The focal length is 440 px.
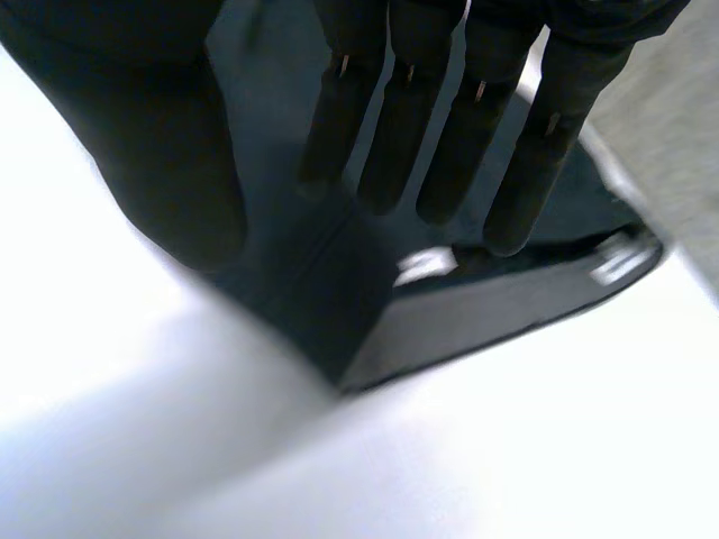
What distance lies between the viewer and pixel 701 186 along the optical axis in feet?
1.795

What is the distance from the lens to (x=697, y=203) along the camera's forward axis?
21.76 inches

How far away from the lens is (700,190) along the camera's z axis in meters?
0.548

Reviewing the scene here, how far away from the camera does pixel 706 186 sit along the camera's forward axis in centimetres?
54.5
